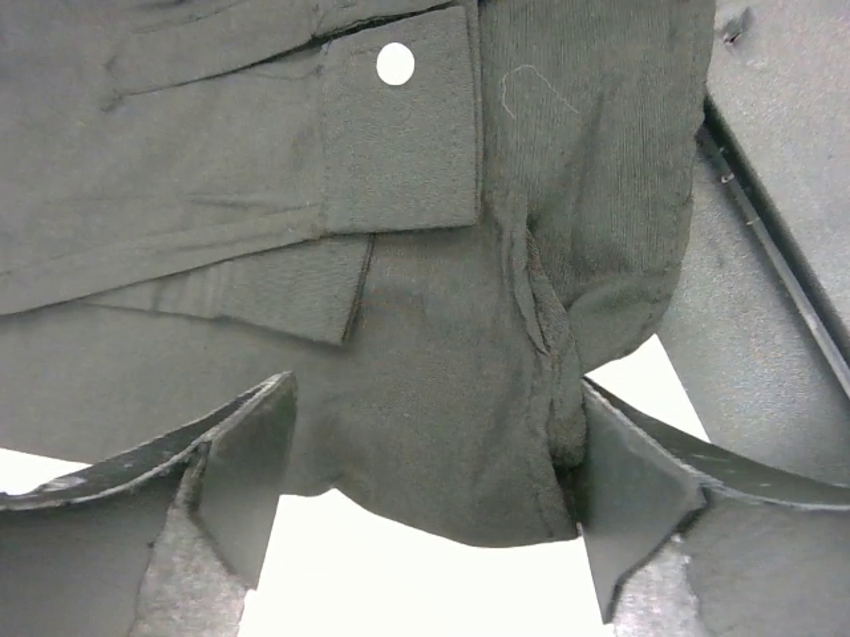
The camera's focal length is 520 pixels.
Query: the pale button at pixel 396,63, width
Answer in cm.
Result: About 1.2 cm
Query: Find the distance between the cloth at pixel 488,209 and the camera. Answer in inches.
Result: About 6.2 in
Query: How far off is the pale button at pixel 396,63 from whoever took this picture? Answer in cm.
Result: About 16.2 cm
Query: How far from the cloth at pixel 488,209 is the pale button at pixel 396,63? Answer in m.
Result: About 0.055 m
